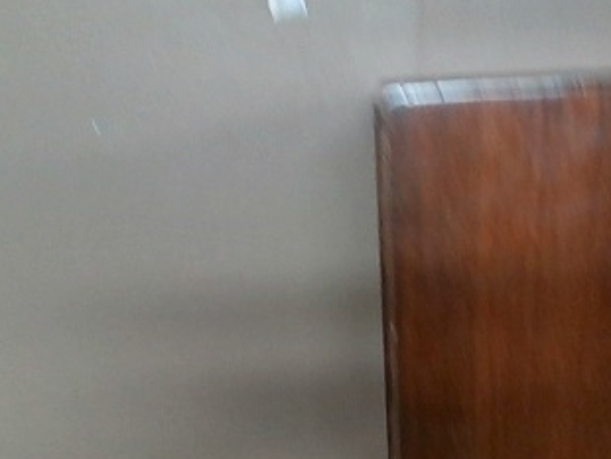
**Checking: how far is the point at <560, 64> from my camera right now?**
534 millimeters

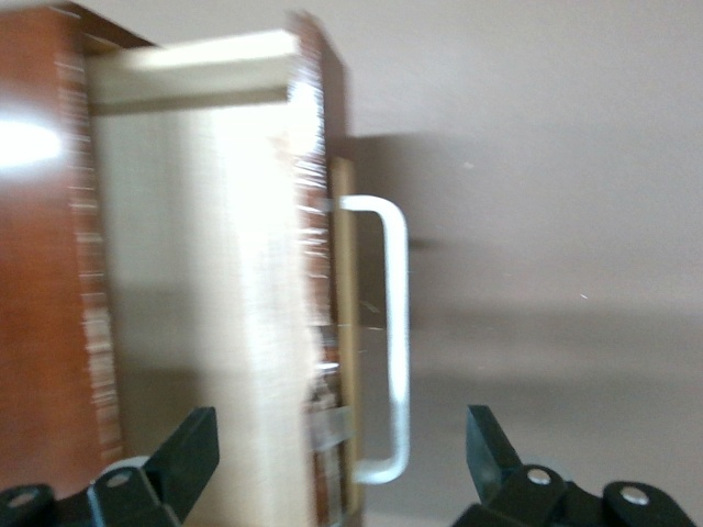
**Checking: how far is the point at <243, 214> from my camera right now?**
263 millimeters

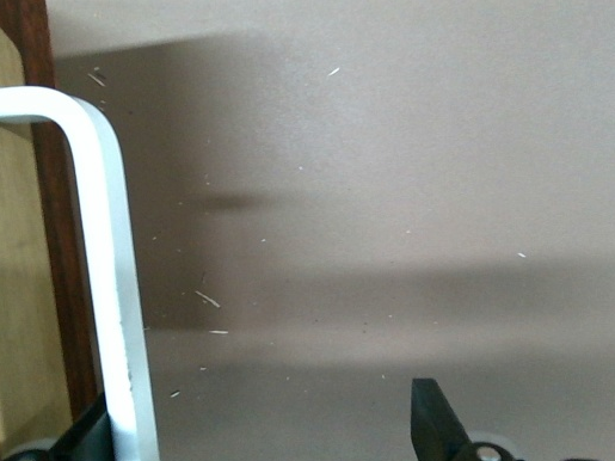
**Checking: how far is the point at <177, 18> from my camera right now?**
257 millimeters

